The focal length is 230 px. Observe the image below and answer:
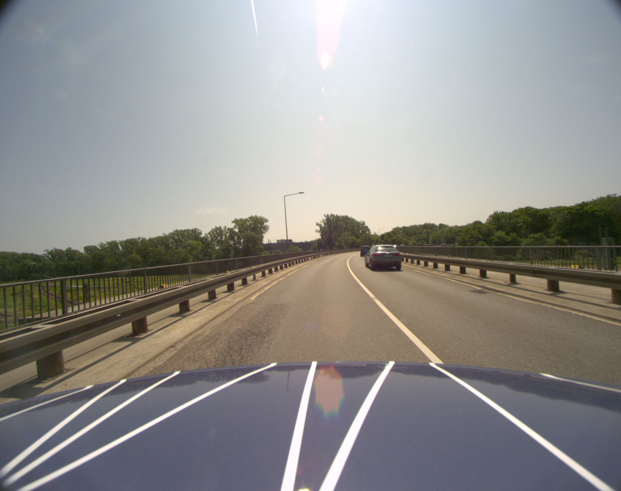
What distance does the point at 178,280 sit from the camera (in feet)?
31.0

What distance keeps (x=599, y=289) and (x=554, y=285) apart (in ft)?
3.14

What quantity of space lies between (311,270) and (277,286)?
274 inches

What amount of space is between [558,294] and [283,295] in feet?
26.6

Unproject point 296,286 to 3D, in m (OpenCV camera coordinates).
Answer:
(-0.58, 1.75, 9.89)

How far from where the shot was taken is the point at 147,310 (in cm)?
390

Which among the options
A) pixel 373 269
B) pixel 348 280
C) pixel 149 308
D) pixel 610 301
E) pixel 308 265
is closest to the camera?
pixel 149 308

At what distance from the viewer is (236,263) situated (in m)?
15.1

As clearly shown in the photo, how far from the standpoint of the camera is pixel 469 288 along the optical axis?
804 centimetres

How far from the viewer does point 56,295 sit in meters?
5.25

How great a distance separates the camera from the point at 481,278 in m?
8.41

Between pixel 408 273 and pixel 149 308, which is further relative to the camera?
pixel 408 273

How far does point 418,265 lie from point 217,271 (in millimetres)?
12511

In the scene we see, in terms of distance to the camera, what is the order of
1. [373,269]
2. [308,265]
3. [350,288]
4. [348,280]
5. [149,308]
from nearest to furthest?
[149,308] → [350,288] → [348,280] → [373,269] → [308,265]

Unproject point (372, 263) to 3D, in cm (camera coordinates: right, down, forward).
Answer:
(361, 103, 1314)

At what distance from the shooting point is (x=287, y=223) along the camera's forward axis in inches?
1174

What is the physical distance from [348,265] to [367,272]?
18.7 ft

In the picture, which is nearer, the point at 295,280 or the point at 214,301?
the point at 214,301

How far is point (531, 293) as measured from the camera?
6.56m

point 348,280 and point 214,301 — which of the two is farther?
point 348,280

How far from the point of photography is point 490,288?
7.66 m

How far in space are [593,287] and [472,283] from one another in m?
4.21

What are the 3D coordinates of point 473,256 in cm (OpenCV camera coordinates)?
(968, 67, 1330)
